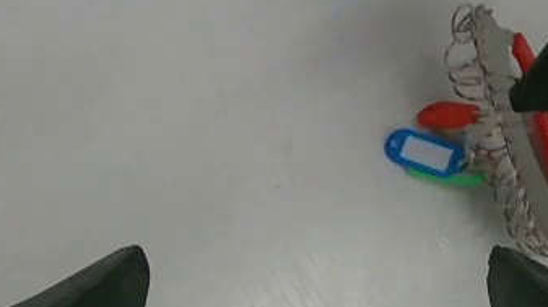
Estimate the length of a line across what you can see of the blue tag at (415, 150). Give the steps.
Real size ~ 4.9 cm
Opposite edges: (388, 142), (466, 165)
Apparent size = sqrt((466 - 388)**2 + (165 - 142)**2) = 81 px
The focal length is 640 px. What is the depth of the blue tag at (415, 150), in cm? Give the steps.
Distance = focal length * real size / apparent size = 640 * 4.9 / 81 = 38.7 cm
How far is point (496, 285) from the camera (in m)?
0.143
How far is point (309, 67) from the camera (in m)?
0.404
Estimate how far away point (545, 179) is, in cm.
38.9
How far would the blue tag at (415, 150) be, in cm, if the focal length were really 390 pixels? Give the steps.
Distance = focal length * real size / apparent size = 390 * 4.9 / 81 = 23.6 cm
